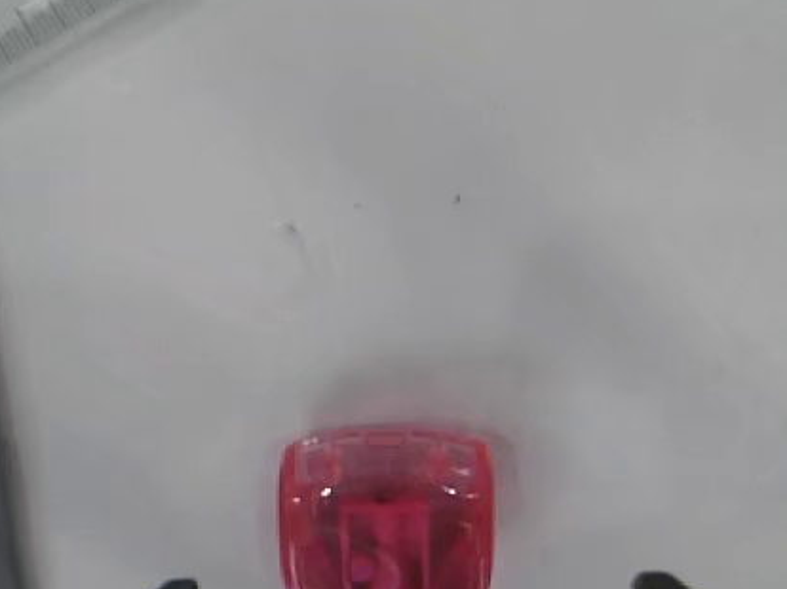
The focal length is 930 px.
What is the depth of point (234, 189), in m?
0.156
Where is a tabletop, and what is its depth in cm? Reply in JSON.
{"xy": [721, 238], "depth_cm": 15.7}
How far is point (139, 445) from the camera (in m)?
0.169
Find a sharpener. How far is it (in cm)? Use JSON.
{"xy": [384, 542], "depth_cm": 15.7}
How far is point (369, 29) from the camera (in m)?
0.148
